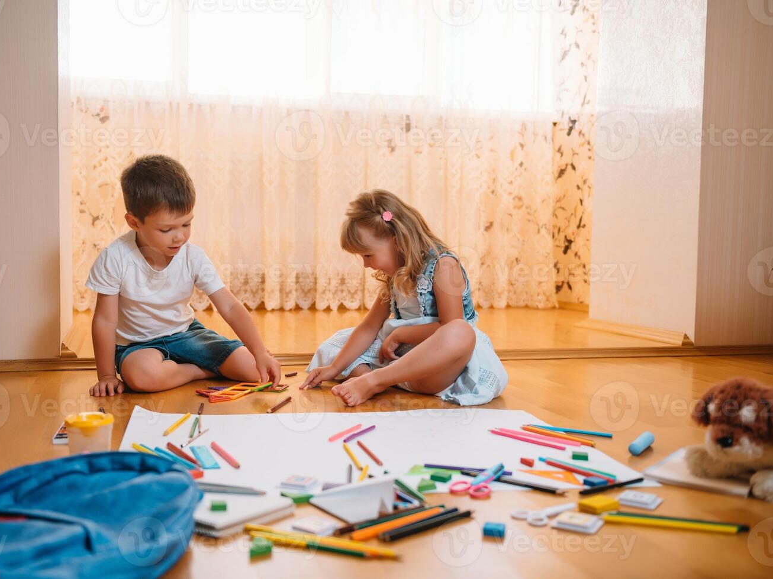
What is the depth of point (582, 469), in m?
0.99
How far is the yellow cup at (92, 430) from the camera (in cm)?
97.3
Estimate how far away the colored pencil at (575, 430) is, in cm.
122.2
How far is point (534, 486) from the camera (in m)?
0.95
